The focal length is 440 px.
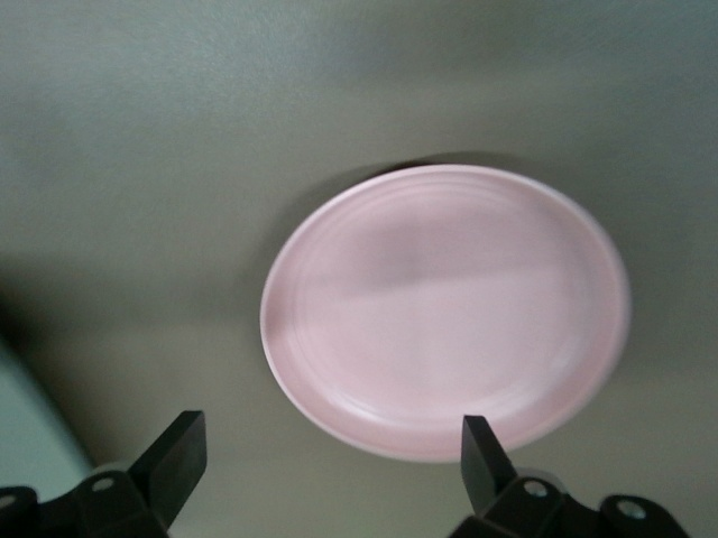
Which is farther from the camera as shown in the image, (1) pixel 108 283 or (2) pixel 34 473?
(2) pixel 34 473

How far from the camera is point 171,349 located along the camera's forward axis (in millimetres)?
279

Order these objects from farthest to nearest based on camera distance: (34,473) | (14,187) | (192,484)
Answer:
(34,473) > (14,187) > (192,484)

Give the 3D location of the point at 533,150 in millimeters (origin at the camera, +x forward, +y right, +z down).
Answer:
(212, 84, -60)

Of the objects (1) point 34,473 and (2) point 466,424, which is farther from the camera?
(1) point 34,473

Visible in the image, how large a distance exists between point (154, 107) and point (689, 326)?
12.61 inches

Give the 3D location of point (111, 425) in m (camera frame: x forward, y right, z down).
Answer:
(0.315, -0.184, 0.111)

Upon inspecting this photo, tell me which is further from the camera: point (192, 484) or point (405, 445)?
point (405, 445)

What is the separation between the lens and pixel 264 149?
21.6cm

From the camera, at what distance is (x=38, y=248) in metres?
0.25

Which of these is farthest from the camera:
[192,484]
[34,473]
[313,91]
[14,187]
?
[34,473]

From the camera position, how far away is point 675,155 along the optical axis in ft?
0.69

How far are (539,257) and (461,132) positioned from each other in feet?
0.27

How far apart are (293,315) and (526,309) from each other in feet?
0.45

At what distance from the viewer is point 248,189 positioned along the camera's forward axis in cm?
22.6

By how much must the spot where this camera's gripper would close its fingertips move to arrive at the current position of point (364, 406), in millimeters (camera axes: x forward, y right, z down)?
(121, 11, 25)

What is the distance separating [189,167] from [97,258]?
0.08 m

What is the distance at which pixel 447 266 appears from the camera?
0.794 ft

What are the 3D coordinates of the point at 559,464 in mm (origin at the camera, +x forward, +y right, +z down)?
(319, 146, 141)

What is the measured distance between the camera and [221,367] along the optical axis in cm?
28.5

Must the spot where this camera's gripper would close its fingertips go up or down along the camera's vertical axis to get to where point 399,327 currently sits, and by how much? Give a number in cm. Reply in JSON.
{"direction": "up", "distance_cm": 3.0}

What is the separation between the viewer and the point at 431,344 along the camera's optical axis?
0.27 metres

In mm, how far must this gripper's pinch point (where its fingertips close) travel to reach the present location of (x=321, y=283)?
102

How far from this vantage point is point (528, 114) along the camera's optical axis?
20.4cm

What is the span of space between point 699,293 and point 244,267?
0.857ft

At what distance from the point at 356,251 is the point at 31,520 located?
17.2cm

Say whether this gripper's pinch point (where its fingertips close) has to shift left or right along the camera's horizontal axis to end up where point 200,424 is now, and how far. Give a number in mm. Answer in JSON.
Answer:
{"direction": "left", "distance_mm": 44}
